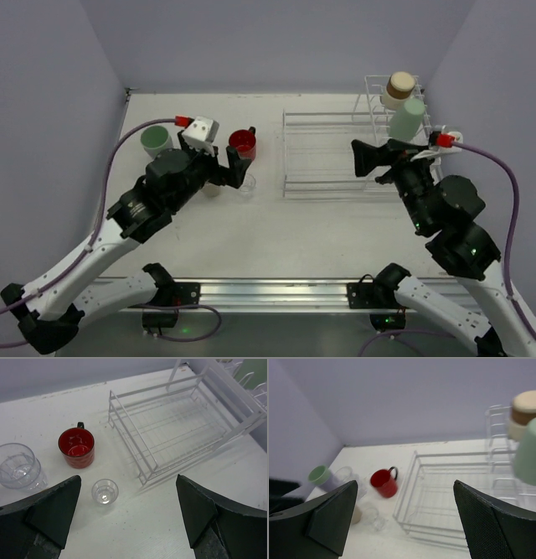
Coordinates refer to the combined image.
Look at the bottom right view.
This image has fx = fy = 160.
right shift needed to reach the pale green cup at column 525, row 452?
yes
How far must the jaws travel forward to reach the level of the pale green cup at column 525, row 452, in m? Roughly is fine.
about 0.09 m
